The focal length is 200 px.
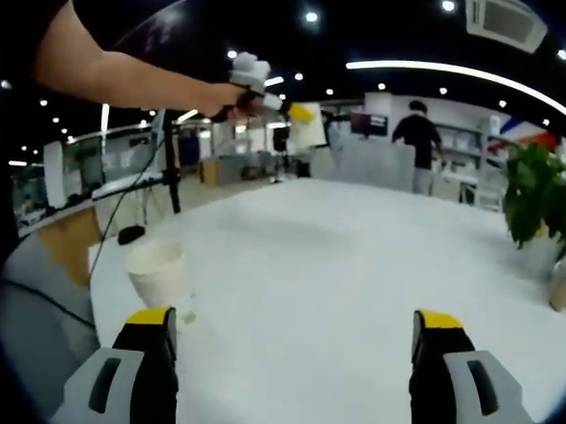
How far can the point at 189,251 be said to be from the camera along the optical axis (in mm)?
413

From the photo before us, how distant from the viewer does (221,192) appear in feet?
15.38

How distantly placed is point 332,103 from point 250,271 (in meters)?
6.03

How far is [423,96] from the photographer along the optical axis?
11.321ft

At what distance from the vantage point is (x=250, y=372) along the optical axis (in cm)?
16.0

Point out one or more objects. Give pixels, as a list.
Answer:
- bare forearm (118,78)

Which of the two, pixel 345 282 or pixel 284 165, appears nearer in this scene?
pixel 345 282

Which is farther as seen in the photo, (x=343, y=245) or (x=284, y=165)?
(x=284, y=165)

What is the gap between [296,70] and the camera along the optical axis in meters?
3.75

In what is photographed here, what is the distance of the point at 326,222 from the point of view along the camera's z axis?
0.55m

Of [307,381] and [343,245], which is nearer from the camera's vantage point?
[307,381]

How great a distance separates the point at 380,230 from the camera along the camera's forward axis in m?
0.49

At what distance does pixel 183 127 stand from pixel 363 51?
5.25 metres

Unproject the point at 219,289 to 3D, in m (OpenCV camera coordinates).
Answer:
(-0.100, 0.119, 0.294)

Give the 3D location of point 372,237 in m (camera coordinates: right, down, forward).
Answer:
(0.213, 0.059, 0.455)

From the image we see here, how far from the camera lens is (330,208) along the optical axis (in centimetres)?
67.9

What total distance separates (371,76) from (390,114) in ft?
3.52

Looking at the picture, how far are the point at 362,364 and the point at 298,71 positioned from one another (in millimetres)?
4860
